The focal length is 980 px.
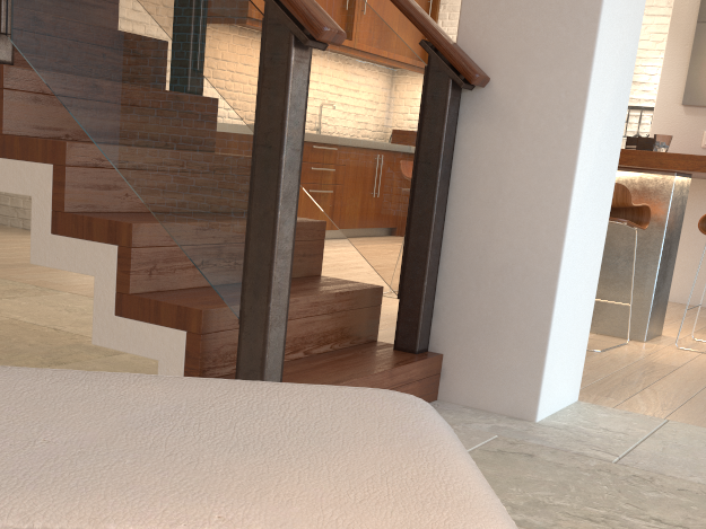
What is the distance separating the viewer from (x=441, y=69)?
10.4 feet

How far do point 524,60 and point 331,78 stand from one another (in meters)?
0.65

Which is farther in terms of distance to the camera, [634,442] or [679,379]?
[679,379]

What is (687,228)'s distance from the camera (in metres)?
6.95

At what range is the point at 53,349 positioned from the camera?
3.46 meters

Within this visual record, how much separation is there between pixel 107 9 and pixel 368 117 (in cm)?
97

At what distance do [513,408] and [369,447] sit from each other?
7.70ft

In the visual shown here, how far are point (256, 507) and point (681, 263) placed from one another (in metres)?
6.65

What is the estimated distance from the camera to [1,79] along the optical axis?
9.27 ft

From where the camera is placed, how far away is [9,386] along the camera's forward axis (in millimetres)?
934

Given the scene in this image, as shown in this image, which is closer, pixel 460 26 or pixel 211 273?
pixel 211 273

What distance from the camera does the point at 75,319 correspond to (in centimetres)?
406

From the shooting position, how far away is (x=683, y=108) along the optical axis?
6.96m

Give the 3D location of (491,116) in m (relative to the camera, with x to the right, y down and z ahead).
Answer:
(0.43, -0.45, 3.18)

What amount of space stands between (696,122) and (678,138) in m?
0.15

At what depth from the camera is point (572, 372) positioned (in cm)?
339

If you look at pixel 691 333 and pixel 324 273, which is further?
pixel 324 273

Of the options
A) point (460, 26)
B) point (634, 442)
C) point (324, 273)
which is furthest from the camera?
point (324, 273)

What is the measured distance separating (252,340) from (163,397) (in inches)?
59.3

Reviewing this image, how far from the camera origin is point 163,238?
2.73 m

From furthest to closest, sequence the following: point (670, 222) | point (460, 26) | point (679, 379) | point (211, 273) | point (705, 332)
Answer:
1. point (705, 332)
2. point (670, 222)
3. point (679, 379)
4. point (460, 26)
5. point (211, 273)

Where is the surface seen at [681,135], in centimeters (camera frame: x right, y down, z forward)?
(222, -85, 696)

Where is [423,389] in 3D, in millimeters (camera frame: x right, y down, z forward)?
(228, 407, 3185)
